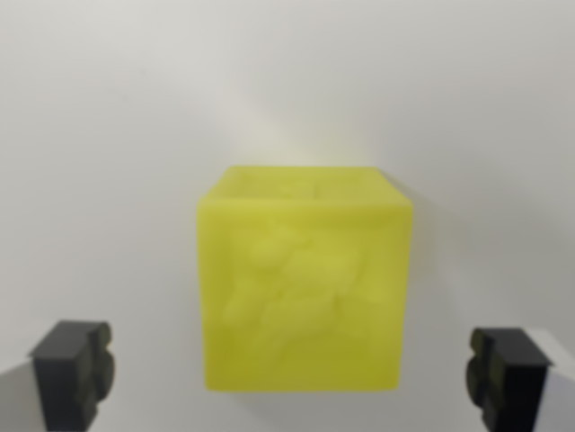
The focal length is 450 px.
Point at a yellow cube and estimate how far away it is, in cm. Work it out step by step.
Pixel: (304, 245)
Endpoints: (200, 279), (406, 279)
Size in pixels = 406 - 200 = 206 px
Actual size ≈ 5.3 cm
Depth = focal length × actual size / size in pixels = 450 × 5.3 / 206 = 11.6 cm
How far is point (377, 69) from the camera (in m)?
0.153
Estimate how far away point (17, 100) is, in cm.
15.5
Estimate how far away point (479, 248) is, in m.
0.170
